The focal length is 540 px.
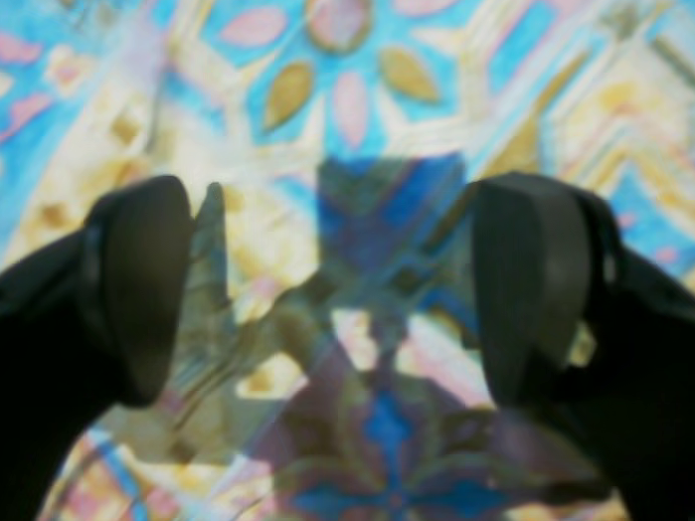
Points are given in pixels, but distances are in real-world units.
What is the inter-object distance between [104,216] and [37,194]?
0.084 metres

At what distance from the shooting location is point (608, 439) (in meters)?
0.084

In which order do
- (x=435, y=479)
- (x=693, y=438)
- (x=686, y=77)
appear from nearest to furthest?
1. (x=693, y=438)
2. (x=686, y=77)
3. (x=435, y=479)

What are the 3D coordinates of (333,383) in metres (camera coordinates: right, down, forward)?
(-0.004, 0.034, 0.149)

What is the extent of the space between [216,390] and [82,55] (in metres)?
0.096

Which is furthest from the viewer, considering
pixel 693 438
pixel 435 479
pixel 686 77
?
pixel 435 479

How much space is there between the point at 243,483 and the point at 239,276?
0.211 feet

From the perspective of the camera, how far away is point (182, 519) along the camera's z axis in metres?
0.169

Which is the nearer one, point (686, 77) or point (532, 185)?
point (532, 185)

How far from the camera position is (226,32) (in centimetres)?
12.8

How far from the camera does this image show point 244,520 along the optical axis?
0.166 meters

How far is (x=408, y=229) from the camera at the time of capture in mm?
135

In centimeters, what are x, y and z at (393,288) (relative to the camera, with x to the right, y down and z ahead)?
(1.2, 0.7, 13.9)

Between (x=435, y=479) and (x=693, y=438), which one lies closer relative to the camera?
(x=693, y=438)

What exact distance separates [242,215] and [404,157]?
0.145 ft

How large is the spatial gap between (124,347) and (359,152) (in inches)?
2.87

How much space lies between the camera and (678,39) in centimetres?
11.4

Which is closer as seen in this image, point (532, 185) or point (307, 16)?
point (532, 185)

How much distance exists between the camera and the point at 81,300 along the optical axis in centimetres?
7.6

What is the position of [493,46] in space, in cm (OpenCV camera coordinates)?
(3.3, -4.8, 12.0)

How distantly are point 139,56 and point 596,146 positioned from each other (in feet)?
0.367

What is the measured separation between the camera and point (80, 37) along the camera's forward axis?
0.134 meters

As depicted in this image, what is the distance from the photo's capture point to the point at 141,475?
16.7 cm
